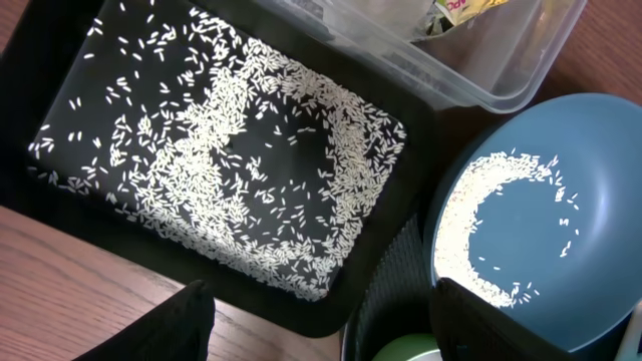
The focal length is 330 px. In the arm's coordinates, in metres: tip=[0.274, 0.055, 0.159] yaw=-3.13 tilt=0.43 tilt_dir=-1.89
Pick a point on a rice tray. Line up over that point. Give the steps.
Rice tray: at (50, 90)
Spot straight below the gripper: (292, 212)
Offset right in the picture ≈ -0.172 m
Offset up in the picture ≈ 0.091 m
Picture right, in the arm's axes = (cos(yaw), sin(yaw)) = (cos(-3.13), sin(-3.13)) = (-1.000, -0.012)
Picture up, in the arm's axes = (-sin(yaw), cos(yaw)) = (0.012, -1.000)
Move = offset right × picture right + offset up × picture up = -0.172 × (-1.000, -0.012) + 0.091 × (0.012, -1.000) = (0.173, -0.089) m
Goal = tip + move = (0.274, 0.055) + (0.173, -0.089) = (0.447, -0.034) m
Length of the move = √(0.173² + (-0.089)²) = 0.195 m
Lined up already (within 0.02 m)? 0.195 ≥ 0.02, so no
